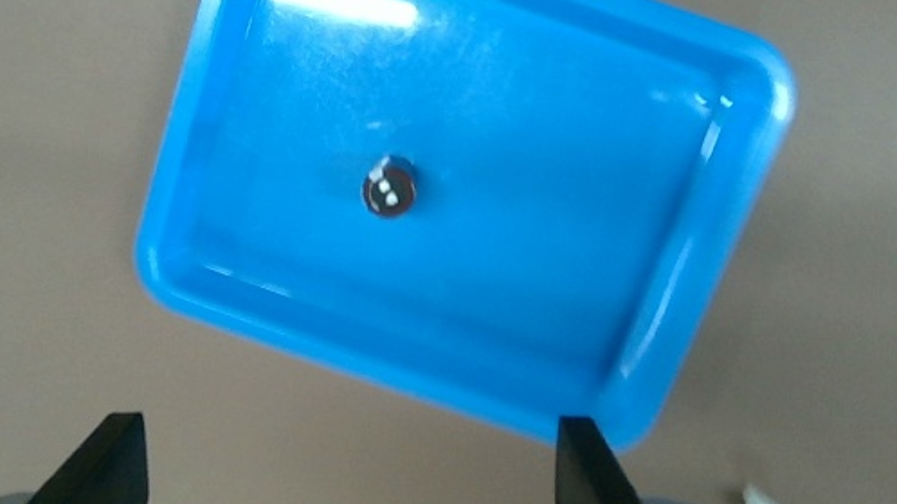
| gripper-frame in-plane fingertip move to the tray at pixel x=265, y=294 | left: 0.073m / down: 0.029m |
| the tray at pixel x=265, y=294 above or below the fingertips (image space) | above |
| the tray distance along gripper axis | 0.282m |
